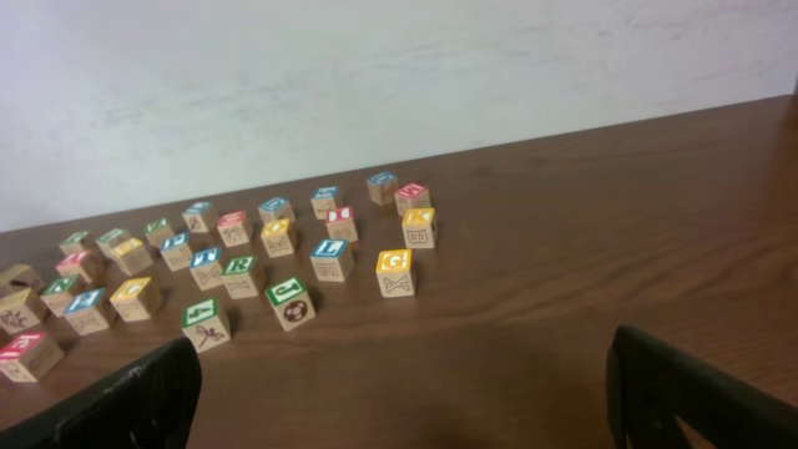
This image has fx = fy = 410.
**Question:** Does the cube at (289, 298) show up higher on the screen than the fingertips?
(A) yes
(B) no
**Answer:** A

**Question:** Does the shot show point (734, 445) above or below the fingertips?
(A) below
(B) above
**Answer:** A

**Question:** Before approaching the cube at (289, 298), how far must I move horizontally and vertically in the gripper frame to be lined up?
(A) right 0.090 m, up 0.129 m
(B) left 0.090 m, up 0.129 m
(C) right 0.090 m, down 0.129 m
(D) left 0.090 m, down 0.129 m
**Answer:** D

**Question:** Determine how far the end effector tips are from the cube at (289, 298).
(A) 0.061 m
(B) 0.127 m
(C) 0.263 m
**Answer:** C

